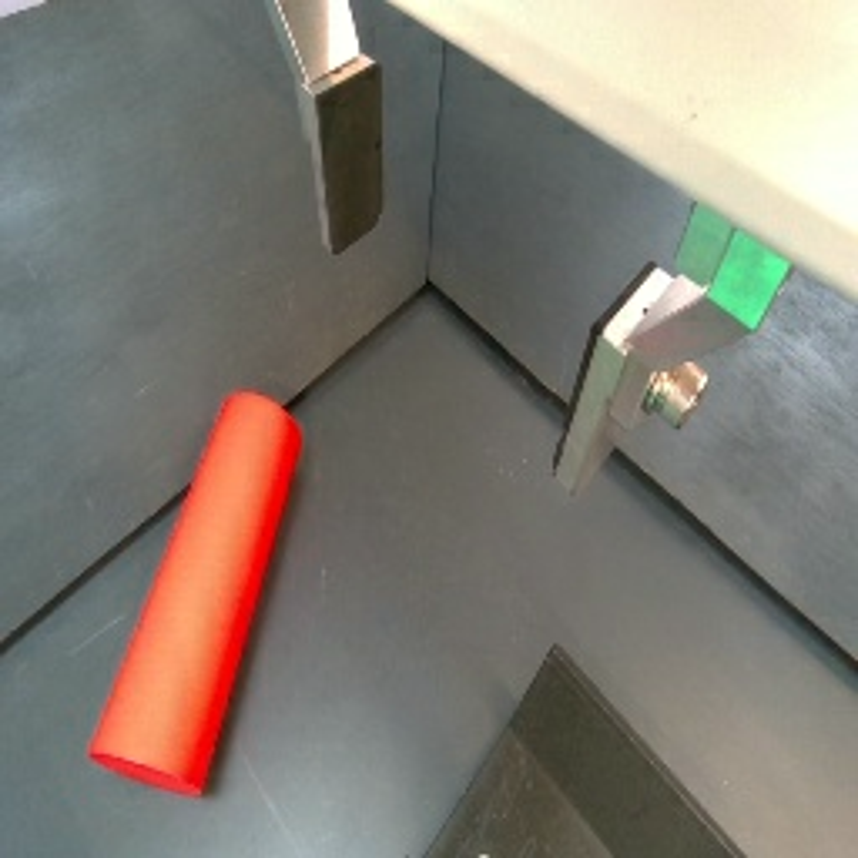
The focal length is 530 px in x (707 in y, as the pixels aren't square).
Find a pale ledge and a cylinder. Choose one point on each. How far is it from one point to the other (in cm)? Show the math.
Pale ledge: pixel (668, 85), depth ~ 6.4 cm
Cylinder: pixel (202, 598), depth ~ 24.8 cm
Difference across the image ~ 16.2 cm
Depth difference = 24.8 - 6.4 = 18.4 cm
Straight-line distance = sqrt(difference across the image**2 + depth difference**2) = sqrt(16.2**2 + 18.4**2) = 24.5 cm
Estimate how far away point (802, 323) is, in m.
0.290
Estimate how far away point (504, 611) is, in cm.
29.5
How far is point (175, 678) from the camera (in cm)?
23.1
